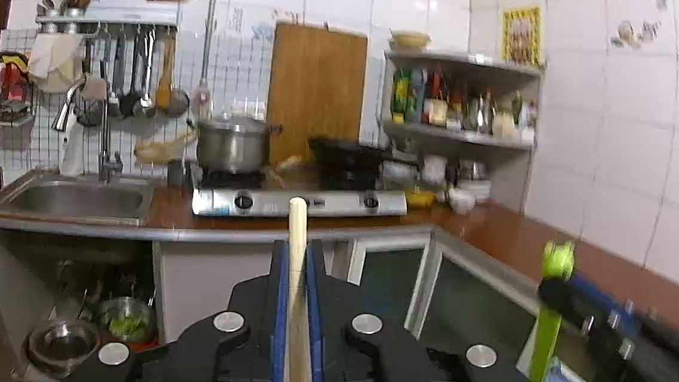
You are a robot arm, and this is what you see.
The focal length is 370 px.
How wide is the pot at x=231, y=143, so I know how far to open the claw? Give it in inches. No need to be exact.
Roughly 9 in.
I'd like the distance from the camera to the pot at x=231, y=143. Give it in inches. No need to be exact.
It's 45 in away.
